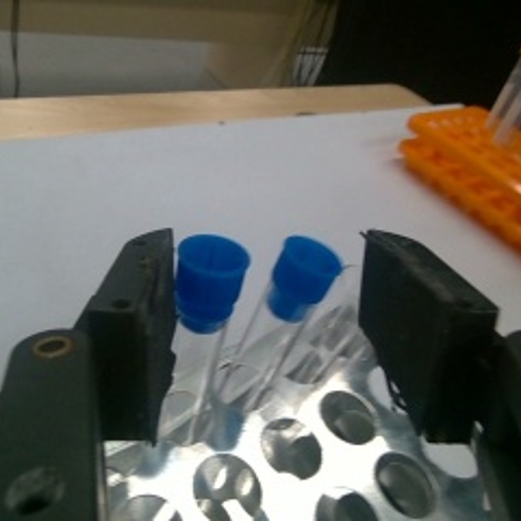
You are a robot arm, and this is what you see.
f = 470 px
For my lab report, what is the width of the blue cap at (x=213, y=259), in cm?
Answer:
1.3 centimetres.
